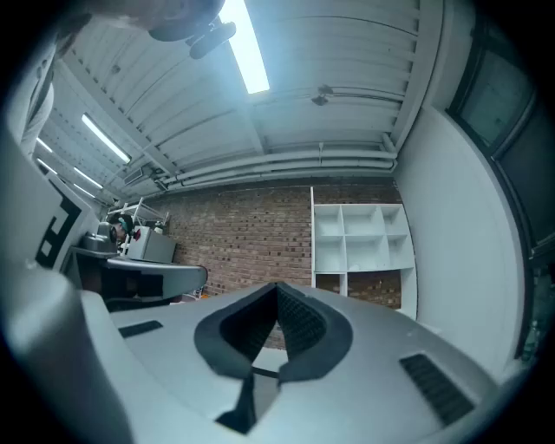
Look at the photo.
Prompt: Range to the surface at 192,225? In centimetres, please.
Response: The surface at 192,225 sits about 188 centimetres away.

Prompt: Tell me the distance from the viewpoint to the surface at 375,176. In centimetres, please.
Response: I'd estimate 159 centimetres.

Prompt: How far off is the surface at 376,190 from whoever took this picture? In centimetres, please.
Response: I'd estimate 150 centimetres.

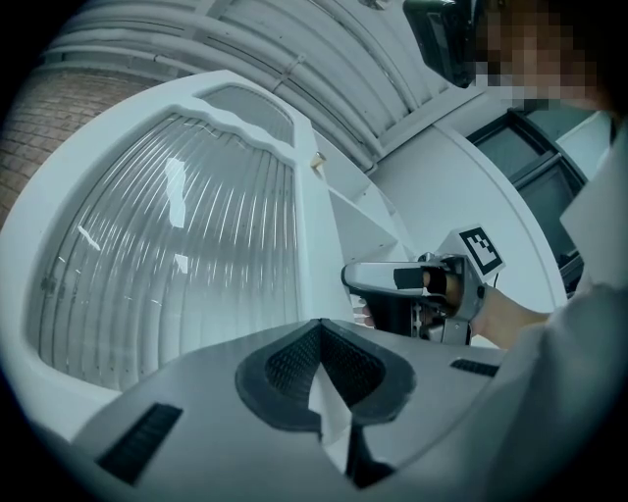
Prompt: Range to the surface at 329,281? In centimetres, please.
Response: The surface at 329,281 sits about 14 centimetres away.

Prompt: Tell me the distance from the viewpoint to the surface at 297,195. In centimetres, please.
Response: I'd estimate 16 centimetres.

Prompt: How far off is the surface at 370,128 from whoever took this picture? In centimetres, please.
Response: I'd estimate 120 centimetres.

